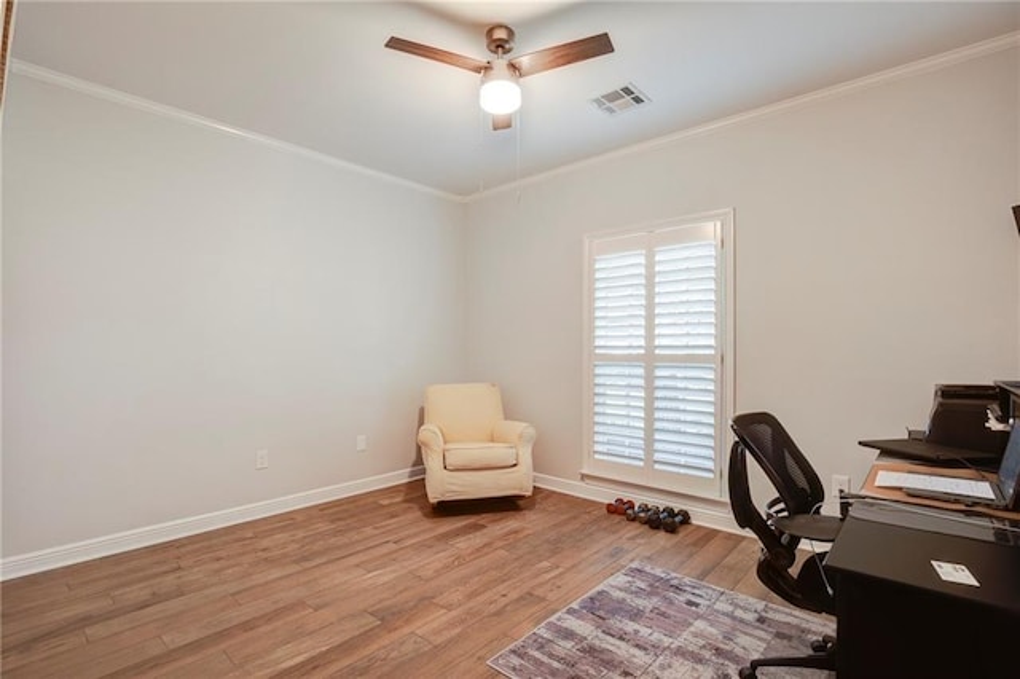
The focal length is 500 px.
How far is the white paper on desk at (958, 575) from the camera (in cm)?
102.8
